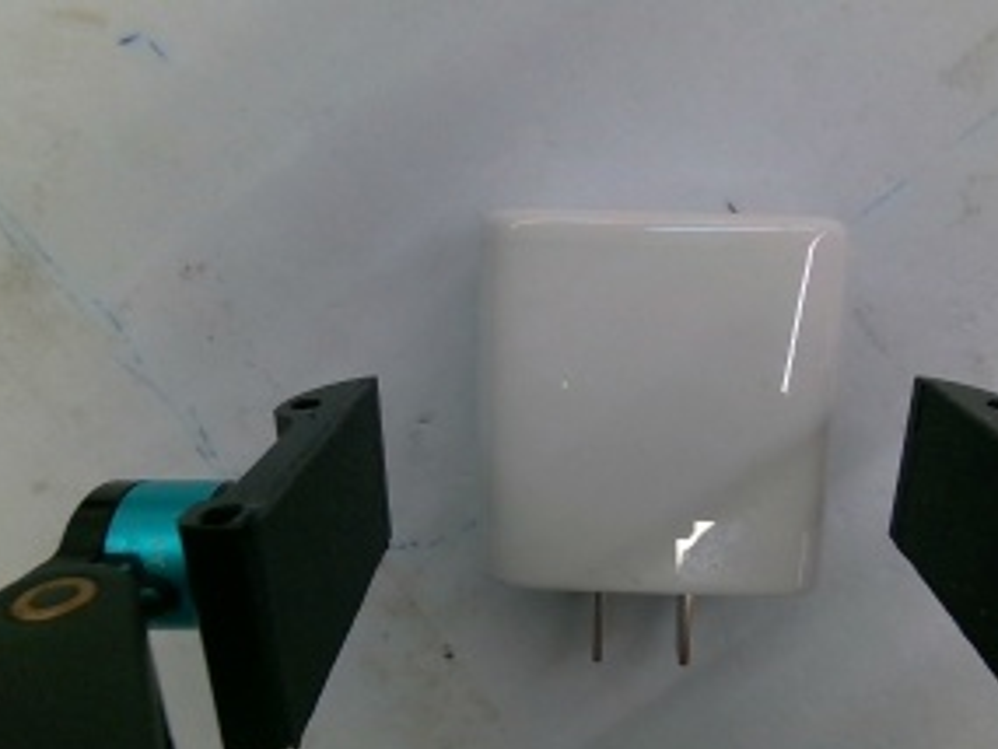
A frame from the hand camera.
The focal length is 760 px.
Prompt: Grasp planning: width of the white charger at (660, 316), in millimetres? Number only.
Response: 45

Prompt: How far from the camera would you say the white charger at (660, 316) is, in millimetres? Number only.
Response: 97

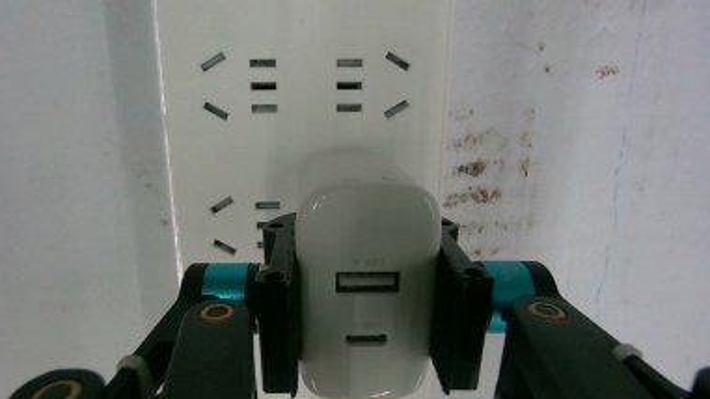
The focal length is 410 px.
Prompt: How far from the camera would you say the white charger at (368, 219) is, in millimetres? Number only.
Response: 84

